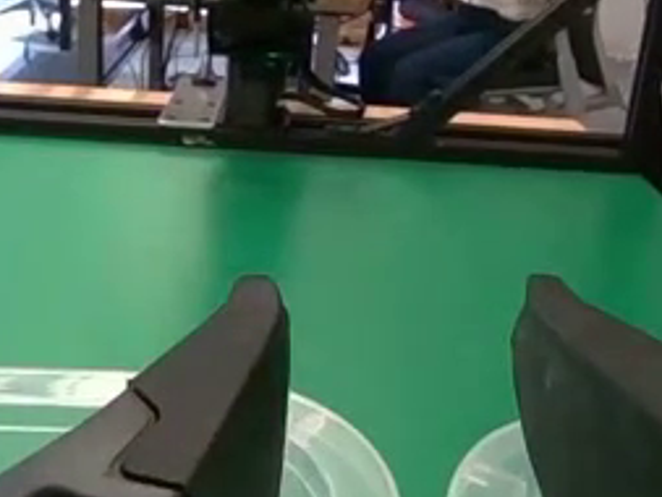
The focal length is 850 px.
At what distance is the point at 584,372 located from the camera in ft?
0.268

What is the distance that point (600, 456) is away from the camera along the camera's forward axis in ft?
0.264

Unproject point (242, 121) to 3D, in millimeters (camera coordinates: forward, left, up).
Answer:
(788, 84, 120)

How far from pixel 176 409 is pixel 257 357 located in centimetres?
1.3

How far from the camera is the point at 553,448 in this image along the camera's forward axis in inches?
3.64

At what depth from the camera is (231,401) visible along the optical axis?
7.3 centimetres

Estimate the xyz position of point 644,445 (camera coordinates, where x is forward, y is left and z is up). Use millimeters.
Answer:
(72, -26, -16)

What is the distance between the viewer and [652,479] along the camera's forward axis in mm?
71

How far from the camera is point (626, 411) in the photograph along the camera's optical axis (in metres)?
0.074

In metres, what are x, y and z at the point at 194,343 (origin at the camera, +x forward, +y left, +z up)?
(0.085, 0.014, -0.009)

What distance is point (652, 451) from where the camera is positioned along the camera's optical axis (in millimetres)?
70

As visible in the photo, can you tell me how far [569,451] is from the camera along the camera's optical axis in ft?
0.288

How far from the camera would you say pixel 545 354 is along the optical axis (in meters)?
0.092

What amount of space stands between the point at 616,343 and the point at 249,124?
721mm
